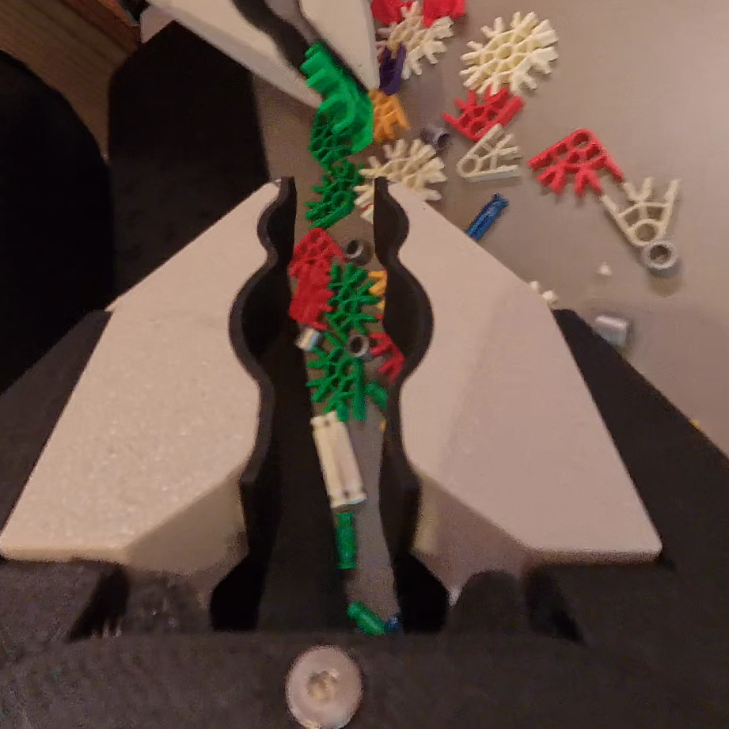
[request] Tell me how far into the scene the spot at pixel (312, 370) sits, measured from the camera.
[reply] approx. 260 mm
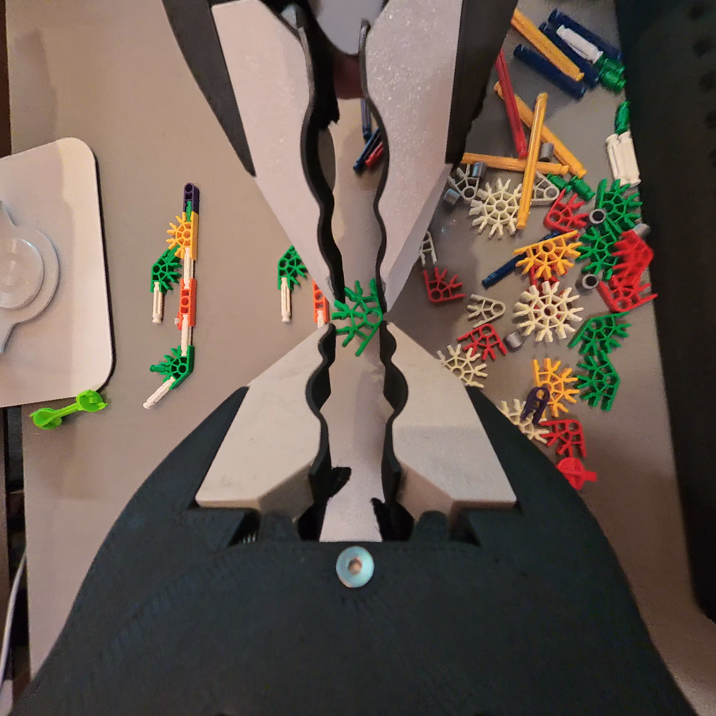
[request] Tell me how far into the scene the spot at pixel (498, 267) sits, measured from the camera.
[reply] approx. 205 mm
